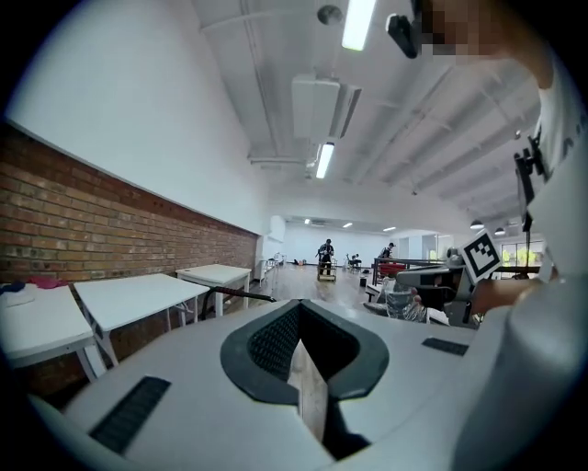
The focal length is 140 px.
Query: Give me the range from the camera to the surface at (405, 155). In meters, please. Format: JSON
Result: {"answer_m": 2.6}
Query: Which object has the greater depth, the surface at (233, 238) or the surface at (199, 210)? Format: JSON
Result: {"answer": "surface at (233, 238)"}
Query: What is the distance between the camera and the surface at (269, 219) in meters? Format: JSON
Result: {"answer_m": 4.2}
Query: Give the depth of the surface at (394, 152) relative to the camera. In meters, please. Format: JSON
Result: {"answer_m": 2.7}
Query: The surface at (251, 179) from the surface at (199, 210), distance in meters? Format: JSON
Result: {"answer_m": 1.7}
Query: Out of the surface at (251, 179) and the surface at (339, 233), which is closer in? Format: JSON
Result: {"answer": "surface at (251, 179)"}
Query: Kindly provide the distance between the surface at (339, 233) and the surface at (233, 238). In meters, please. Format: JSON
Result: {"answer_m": 4.6}
